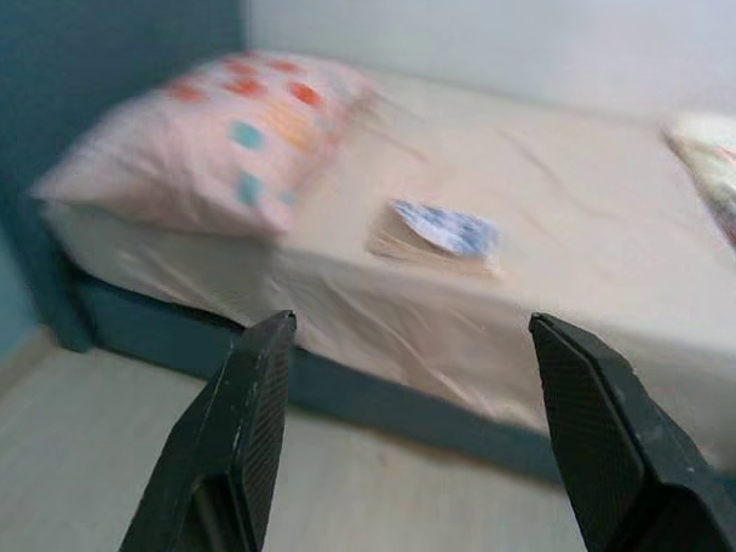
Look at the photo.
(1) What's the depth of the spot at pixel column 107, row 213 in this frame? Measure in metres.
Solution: 0.857
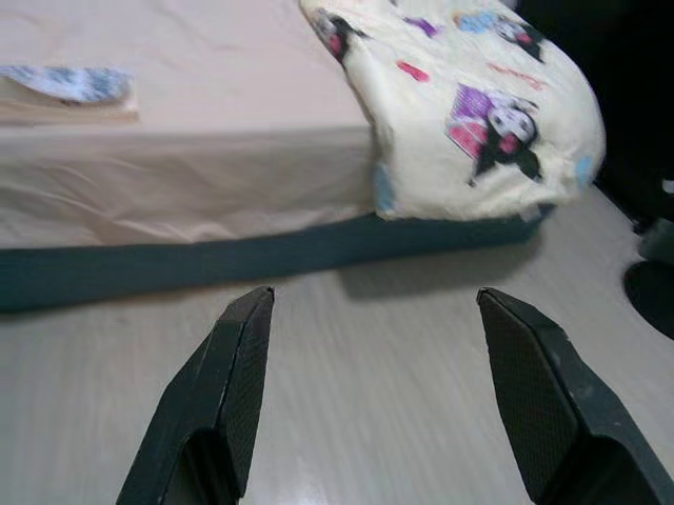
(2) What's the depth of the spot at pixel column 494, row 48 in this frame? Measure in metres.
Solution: 1.069
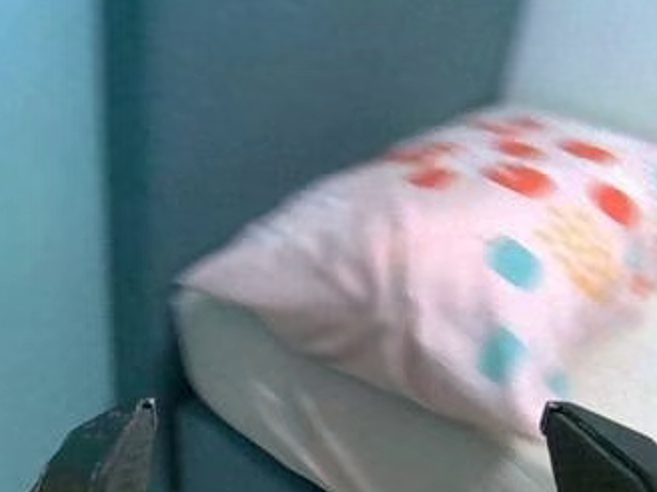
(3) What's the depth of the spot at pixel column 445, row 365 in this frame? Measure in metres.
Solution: 0.729
